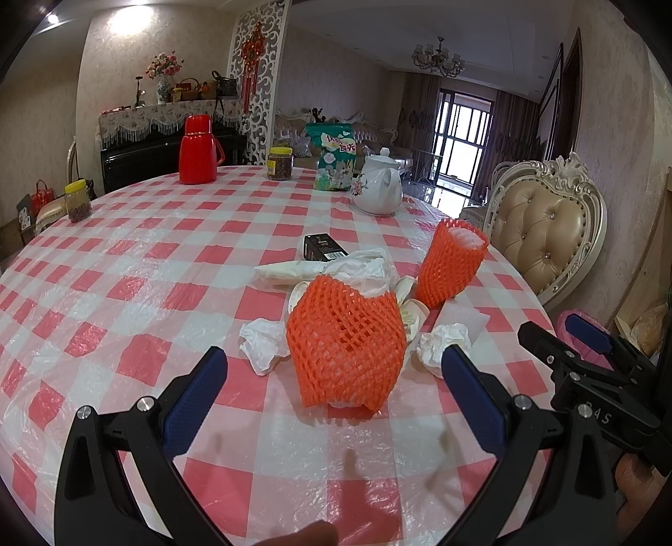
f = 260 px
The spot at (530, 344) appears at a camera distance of 13 cm.
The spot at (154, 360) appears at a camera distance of 21 cm.
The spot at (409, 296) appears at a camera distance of 32 cm.
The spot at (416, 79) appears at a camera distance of 424 cm.
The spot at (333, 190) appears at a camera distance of 78 cm.
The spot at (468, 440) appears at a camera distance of 18 cm.
